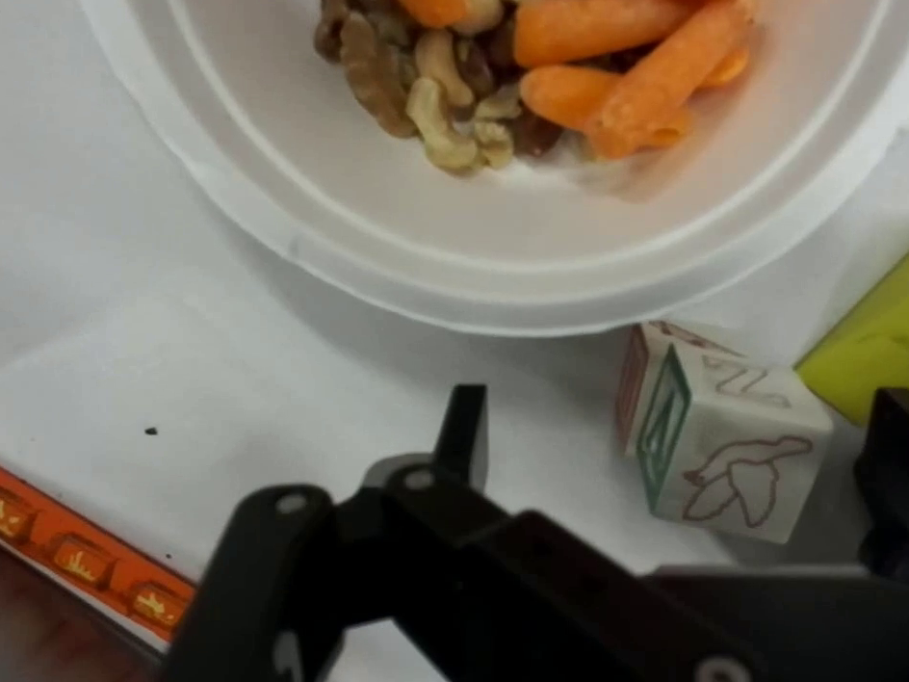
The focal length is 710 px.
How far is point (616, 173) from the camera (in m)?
0.17
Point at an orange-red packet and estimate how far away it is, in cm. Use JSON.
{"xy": [75, 557], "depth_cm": 21.8}
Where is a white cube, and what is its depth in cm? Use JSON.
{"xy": [740, 459], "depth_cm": 14.2}
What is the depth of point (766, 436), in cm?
14.1
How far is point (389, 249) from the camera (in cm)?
13.9
